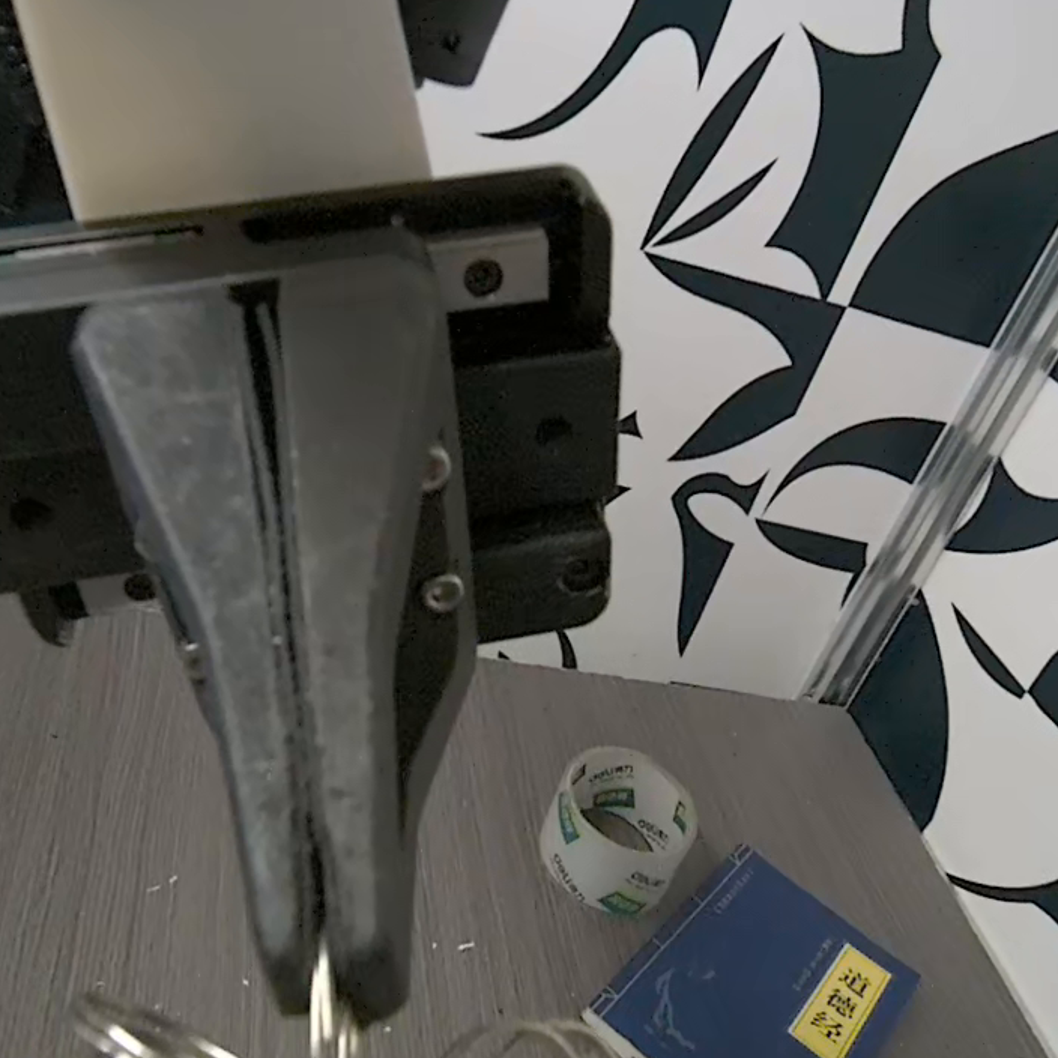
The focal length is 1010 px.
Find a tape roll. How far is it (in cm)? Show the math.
Position in the image: (649, 803)
Edge pixels: (582, 901), (651, 761)
Size in pixels = √((651 − 582)² + (901 − 761)²) = 156 px
Physical size ≈ 10.1 cm
Distance from the camera = focal length × physical size / size in pixels = 1010 × 10.1 / 156 = 65.4 cm
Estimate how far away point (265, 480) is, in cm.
11.3
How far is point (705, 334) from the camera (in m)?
0.724
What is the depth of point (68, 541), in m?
0.154
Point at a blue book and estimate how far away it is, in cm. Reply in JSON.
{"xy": [759, 997], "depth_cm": 57.1}
